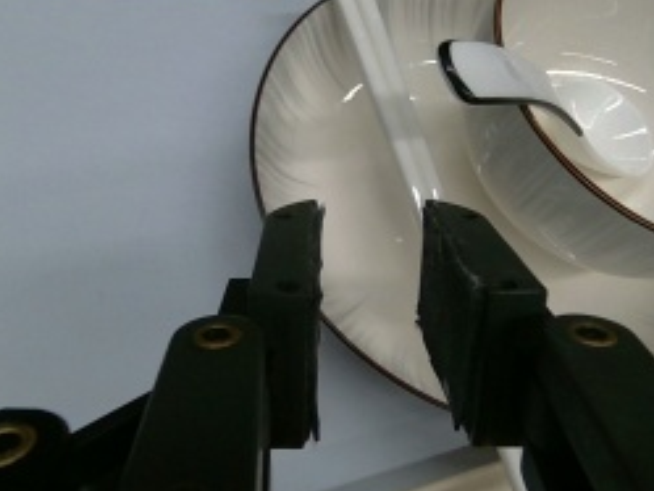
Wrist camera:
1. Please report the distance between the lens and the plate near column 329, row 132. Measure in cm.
21 centimeters
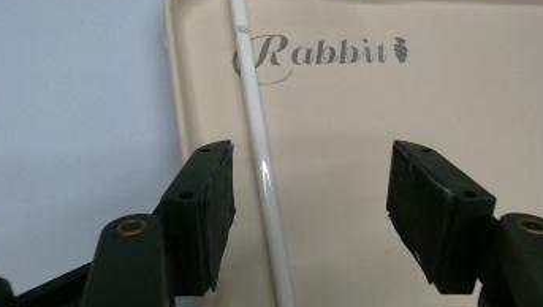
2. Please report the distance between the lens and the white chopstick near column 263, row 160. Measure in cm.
14 centimeters
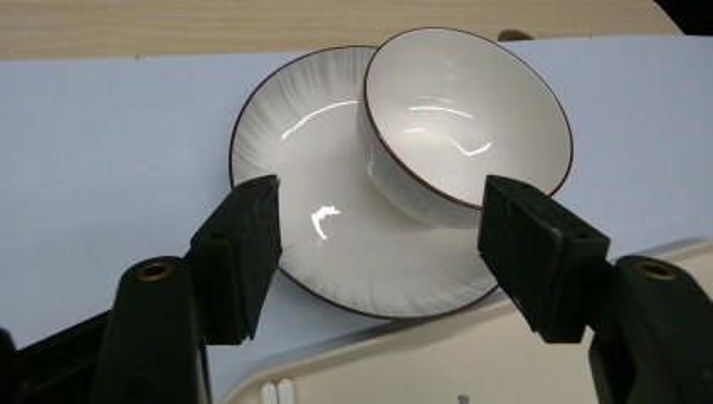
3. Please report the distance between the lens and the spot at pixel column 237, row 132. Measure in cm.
20 centimeters
